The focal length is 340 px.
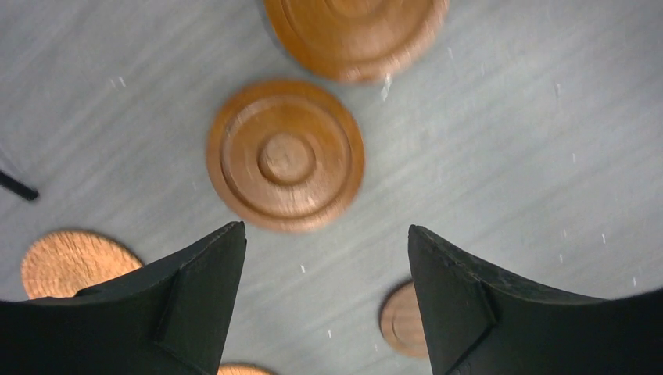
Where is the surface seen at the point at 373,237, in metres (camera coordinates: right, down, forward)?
(0.033, 0.037, 0.266)

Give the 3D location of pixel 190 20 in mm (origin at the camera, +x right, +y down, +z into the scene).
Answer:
(-87, -105, 208)

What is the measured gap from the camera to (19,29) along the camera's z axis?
210 millimetres

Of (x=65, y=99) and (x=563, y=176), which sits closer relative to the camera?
(x=65, y=99)

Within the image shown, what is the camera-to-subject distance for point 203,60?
0.217m

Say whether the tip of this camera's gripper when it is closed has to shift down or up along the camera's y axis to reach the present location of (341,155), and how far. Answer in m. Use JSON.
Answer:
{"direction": "up", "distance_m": 0.042}

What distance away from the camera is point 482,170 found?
245 millimetres

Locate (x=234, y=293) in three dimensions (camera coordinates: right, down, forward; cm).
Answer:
(-3.9, 4.1, 13.4)

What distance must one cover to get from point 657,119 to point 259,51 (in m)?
0.275

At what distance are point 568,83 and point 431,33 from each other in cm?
10.1

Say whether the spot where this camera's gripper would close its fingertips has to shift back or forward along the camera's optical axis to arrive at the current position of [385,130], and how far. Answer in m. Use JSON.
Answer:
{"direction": "forward", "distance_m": 0.085}

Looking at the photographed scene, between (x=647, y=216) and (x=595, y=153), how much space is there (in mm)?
75

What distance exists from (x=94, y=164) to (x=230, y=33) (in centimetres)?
13.9

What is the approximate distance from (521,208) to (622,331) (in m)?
0.238

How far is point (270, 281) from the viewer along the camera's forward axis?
282 mm

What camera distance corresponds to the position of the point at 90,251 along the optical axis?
26.5 centimetres

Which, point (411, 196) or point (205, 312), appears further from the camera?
point (411, 196)

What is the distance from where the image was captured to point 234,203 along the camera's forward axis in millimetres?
244

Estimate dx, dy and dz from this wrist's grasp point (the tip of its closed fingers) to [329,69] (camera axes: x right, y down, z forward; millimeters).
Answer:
(1, -93, 62)

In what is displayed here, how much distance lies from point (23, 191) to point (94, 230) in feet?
0.171

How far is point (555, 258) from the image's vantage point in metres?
0.273

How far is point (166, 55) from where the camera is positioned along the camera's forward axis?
21.6 centimetres

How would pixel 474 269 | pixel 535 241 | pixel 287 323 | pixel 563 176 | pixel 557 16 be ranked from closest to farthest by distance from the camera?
pixel 474 269, pixel 557 16, pixel 563 176, pixel 535 241, pixel 287 323

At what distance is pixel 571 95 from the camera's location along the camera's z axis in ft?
0.738

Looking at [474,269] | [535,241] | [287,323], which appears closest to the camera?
[474,269]

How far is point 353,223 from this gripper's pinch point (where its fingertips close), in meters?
0.114
